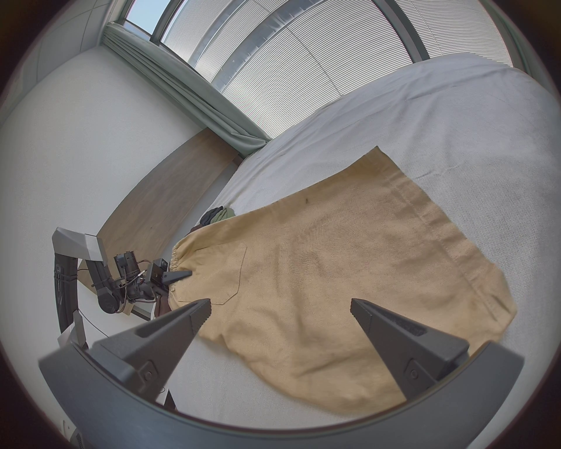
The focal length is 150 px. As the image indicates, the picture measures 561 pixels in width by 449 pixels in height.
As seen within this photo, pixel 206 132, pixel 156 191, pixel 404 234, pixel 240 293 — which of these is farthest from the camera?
pixel 206 132

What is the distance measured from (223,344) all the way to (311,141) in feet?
1.86

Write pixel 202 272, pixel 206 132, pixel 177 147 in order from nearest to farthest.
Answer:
pixel 202 272 → pixel 177 147 → pixel 206 132

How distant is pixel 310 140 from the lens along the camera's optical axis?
48.3cm

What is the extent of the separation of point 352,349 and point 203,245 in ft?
1.05

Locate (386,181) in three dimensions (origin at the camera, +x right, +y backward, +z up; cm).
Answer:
(13.3, -16.1, 5.4)

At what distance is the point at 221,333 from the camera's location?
0.542ft

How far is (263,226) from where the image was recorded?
0.27 m

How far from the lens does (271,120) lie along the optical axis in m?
1.08

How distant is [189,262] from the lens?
0.31 m

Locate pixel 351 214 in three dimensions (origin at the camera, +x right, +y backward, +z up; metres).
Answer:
(0.091, -0.180, 0.014)

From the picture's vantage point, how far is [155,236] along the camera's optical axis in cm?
75.9

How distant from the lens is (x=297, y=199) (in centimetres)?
24.8

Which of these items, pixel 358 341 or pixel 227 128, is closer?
pixel 358 341

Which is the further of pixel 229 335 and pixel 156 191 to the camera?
pixel 156 191

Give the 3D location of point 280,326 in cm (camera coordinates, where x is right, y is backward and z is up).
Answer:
(0.1, -14.2, -10.7)

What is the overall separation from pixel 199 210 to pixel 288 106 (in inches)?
39.87

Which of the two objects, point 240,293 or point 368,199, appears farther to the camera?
point 240,293

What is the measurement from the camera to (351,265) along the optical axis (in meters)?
0.15

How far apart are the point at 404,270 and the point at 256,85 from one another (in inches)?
52.75

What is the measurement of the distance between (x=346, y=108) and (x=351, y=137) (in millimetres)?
344

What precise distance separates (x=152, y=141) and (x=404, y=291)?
4.745ft

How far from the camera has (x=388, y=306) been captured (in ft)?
0.33
